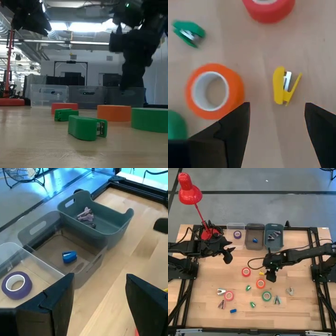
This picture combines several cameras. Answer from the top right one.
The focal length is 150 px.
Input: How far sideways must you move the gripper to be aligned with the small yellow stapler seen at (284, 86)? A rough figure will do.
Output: Compared with the fingertips, the small yellow stapler seen at (284, 86) sits off to the side by 1cm right.
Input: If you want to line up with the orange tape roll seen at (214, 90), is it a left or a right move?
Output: Aligning the TCP with the orange tape roll seen at (214, 90) requires a shift to the left.
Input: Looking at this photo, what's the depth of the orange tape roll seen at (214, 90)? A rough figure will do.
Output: The scene depth at the orange tape roll seen at (214, 90) is 19cm.
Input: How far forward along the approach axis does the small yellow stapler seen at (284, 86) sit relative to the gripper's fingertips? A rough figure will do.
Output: The small yellow stapler seen at (284, 86) lies ahead of the gripper tips, along the gripper axis, by 5cm.
